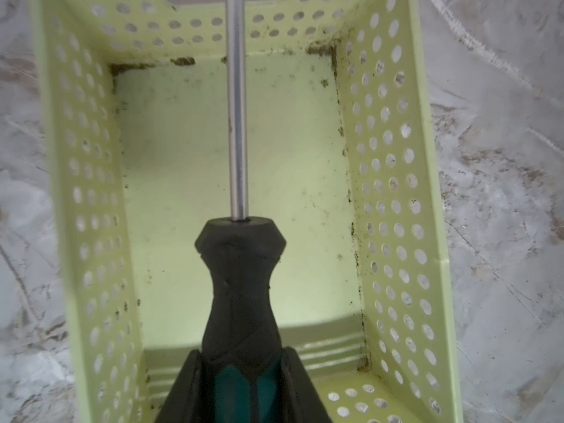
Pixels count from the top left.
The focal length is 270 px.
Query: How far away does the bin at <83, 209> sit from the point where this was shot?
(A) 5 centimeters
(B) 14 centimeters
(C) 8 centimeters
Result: B
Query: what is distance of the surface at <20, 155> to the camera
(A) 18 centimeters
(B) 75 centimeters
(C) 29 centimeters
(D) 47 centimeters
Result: A
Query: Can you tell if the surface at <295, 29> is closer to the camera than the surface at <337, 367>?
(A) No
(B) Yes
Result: B
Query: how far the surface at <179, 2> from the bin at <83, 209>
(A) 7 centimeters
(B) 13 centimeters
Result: B
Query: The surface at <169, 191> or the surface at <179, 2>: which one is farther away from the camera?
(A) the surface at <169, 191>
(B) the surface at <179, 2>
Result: A
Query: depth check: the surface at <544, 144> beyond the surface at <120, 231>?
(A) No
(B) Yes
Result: B
